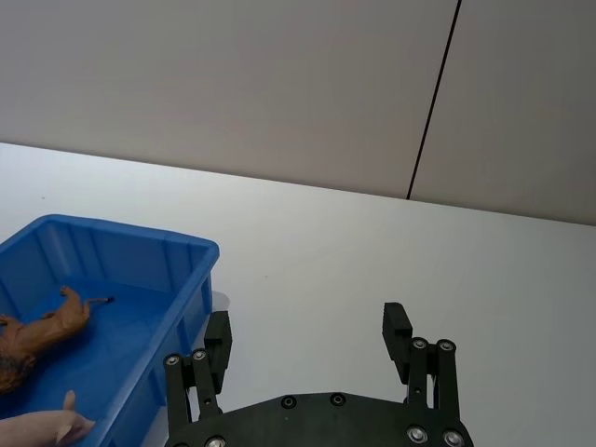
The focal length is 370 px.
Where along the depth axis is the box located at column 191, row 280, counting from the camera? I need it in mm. 288 mm
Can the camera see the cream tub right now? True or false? false
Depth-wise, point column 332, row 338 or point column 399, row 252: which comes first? point column 332, row 338
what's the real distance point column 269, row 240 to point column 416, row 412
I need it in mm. 353 mm
